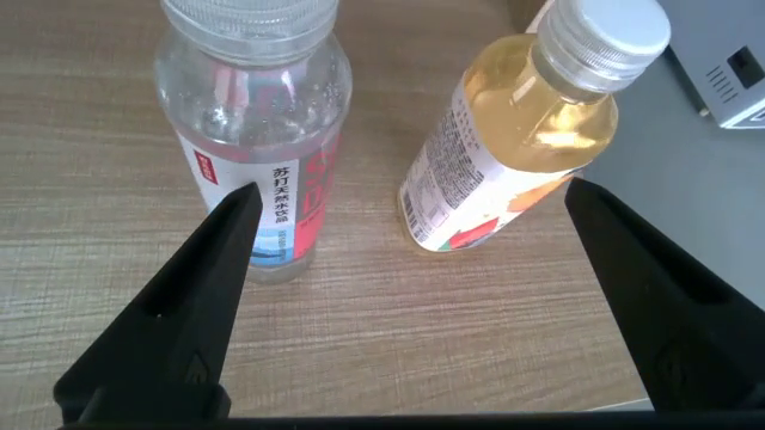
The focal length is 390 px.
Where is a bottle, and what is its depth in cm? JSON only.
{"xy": [254, 67], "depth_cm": 8.6}
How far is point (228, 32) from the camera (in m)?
0.078
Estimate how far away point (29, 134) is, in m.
0.243
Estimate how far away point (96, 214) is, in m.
0.235
